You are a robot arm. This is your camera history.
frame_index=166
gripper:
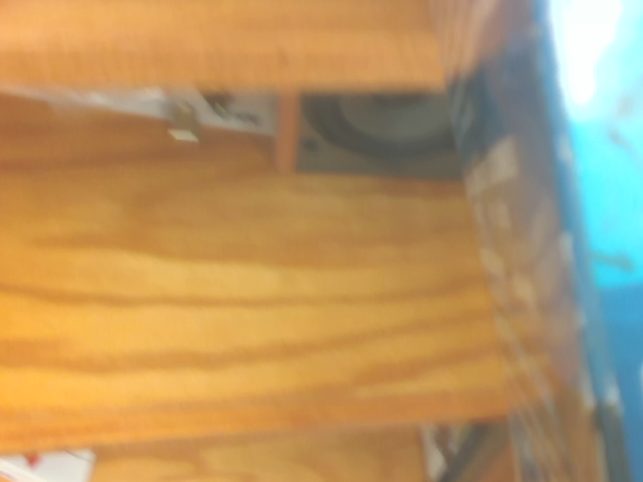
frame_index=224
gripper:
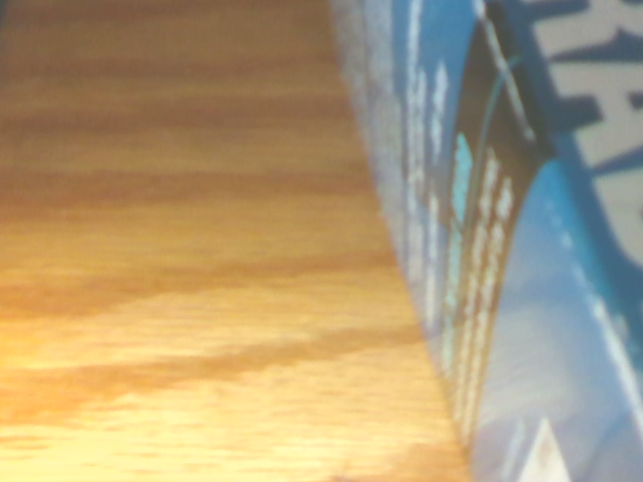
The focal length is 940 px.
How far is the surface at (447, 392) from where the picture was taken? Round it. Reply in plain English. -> Maybe 16 cm.
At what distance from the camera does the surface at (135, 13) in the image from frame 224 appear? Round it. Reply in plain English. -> The surface at (135, 13) in the image from frame 224 sits about 20 cm away.
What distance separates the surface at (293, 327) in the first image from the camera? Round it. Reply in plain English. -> Somewhere near 56 cm.
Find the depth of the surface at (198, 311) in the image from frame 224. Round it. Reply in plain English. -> It's 17 cm away.
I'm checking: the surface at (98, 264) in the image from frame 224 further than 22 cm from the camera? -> No.
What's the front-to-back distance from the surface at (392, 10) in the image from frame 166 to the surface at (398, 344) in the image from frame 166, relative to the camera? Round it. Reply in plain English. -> The surface at (398, 344) in the image from frame 166 is farther by 31 cm.
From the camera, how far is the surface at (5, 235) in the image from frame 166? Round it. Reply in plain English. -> Its depth is about 57 cm.
